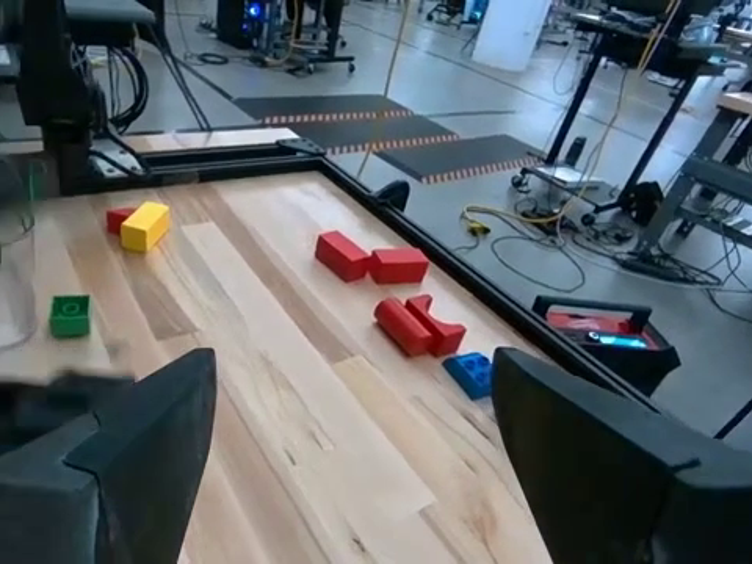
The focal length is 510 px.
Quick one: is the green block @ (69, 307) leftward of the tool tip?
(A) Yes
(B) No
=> (A)
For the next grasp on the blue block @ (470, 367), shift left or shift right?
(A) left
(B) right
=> (B)
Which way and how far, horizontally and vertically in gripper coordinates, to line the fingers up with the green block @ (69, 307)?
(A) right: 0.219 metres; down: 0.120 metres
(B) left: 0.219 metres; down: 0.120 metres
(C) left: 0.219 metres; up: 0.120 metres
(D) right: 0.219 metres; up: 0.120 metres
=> (B)
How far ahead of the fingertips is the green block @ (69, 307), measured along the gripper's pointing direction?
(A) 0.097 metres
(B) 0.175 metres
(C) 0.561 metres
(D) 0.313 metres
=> (D)
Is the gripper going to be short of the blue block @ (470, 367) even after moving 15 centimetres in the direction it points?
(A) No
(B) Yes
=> (B)
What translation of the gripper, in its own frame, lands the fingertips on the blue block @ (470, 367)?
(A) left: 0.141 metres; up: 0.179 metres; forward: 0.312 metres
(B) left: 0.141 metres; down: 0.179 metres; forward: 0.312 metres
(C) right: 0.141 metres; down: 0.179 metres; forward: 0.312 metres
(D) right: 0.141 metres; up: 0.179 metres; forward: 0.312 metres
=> (C)
